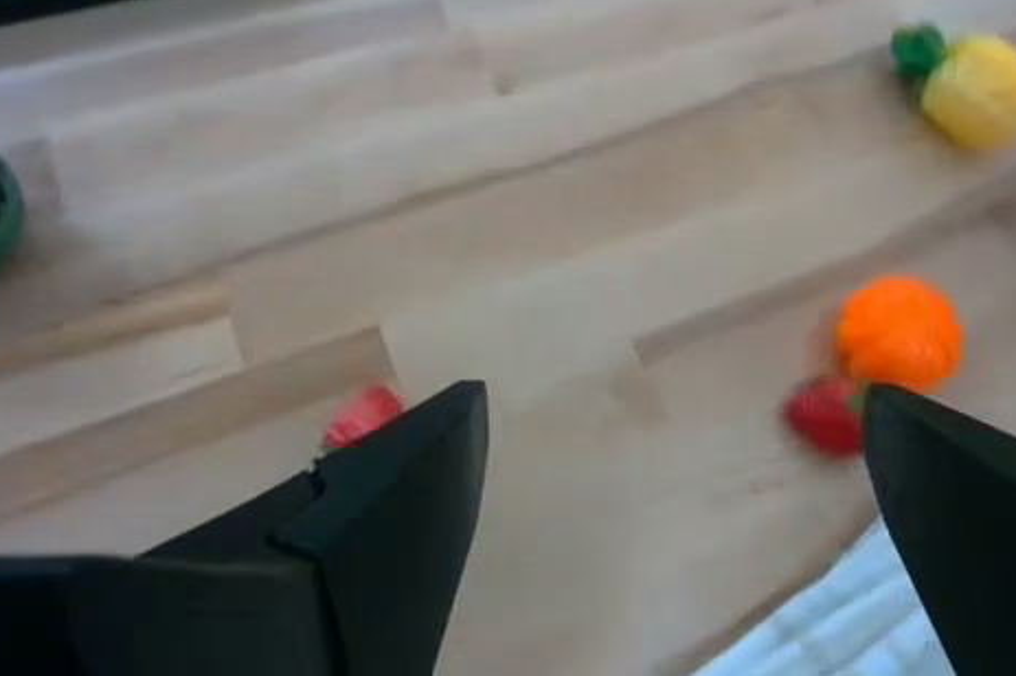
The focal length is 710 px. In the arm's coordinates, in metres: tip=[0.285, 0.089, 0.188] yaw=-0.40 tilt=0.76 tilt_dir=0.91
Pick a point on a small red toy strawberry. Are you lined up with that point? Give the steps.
Small red toy strawberry: at (819, 413)
Spot straight below the gripper: (531, 508)
Offset right in the image ≈ 0.114 m
Offset up in the image ≈ 0.038 m
Image right, in the arm's axes = (cos(yaw), sin(yaw)) = (cos(-0.40), sin(-0.40)) = (0.921, -0.389)
Image up, in the arm's axes = (-sin(yaw), cos(yaw)) = (0.389, 0.921)
Move = offset right · image right + offset up · image up = 0.114 · (0.921, -0.389) + 0.038 · (0.389, 0.921) = (0.120, -0.009) m
Goal = tip + move = (0.285, 0.089) + (0.120, -0.009) = (0.405, 0.080) m
Distance to move = √(0.120² + (-0.009)²) = 0.120 m
Lined up (within 0.02 m)? 0.120 ≥ 0.02, so no
